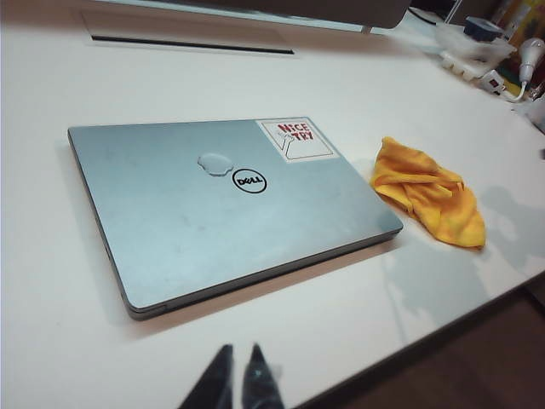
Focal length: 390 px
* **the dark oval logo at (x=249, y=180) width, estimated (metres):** 0.040
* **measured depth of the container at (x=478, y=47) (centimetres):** 97.1
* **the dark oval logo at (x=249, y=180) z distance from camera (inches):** 17.2
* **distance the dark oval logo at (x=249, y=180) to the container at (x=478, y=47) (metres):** 0.837
